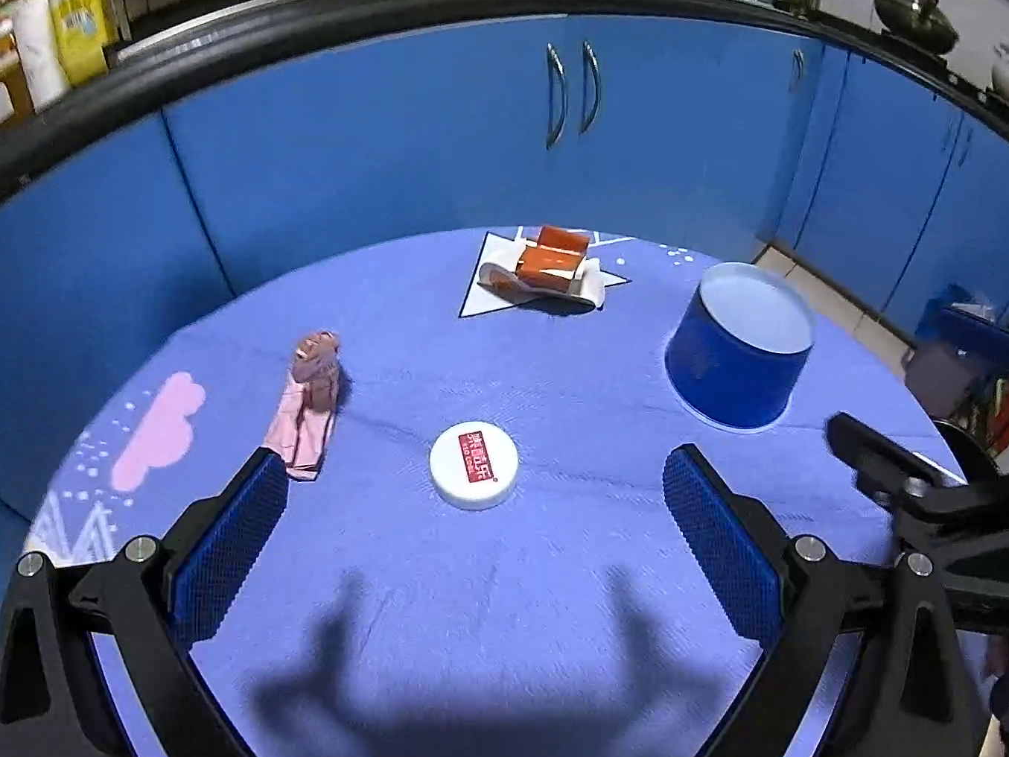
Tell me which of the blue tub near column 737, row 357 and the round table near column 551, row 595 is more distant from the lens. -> It would be the blue tub.
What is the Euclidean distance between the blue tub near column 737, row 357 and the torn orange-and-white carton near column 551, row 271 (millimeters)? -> 114mm
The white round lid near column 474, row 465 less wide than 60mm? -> yep
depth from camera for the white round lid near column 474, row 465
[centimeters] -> Roughly 19.0cm.
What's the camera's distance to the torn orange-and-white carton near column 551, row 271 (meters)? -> Around 0.256m.
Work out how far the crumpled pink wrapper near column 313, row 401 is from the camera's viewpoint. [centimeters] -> It's 22.4cm away.
